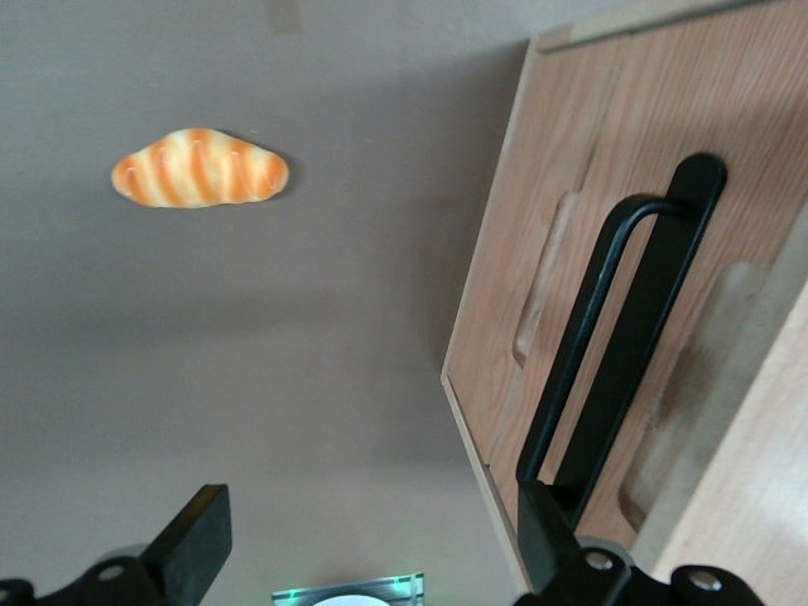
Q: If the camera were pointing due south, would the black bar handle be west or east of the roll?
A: west
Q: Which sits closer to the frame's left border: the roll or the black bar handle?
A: the roll
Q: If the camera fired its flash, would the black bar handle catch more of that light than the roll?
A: yes
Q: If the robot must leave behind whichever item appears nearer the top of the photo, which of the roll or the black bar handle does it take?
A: the black bar handle
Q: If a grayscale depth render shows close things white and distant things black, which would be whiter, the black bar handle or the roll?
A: the black bar handle
